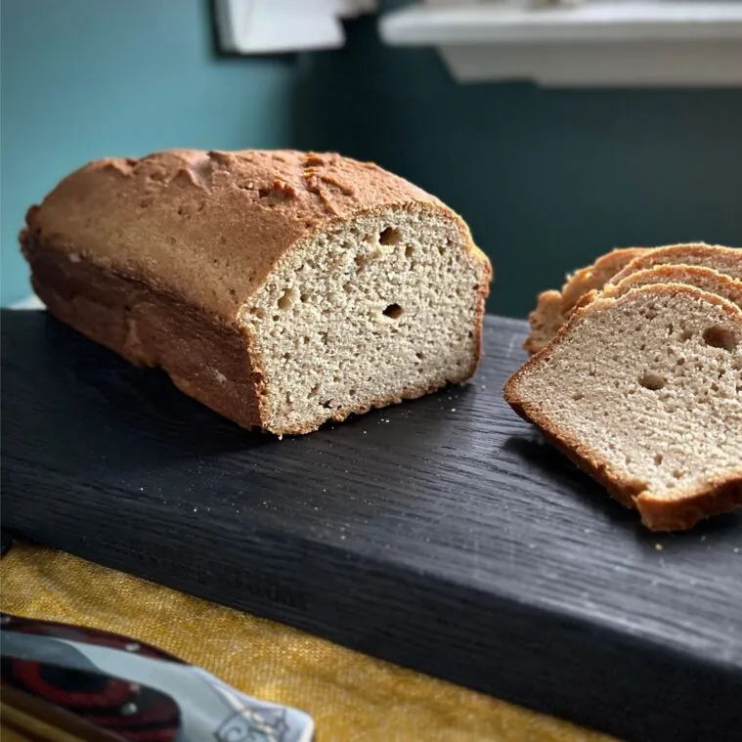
estimated depth of the leaning bread slice at <673, 404>	498 mm
estimated 3D distance, the golden brown crust at <200, 258> to the leaning bread slice at <673, 404>	181 mm
distance between the spot at pixel <385, 350> and the spot at pixel <383, 442>	41 mm
depth at the golden brown crust at <200, 258>	531 mm
the spot at pixel <302, 227> observed depth	511 mm
est. distance the spot at pixel <302, 227> to the spot at pixel <109, 458>	109 mm
depth of the spot at pixel <383, 442>	528 mm
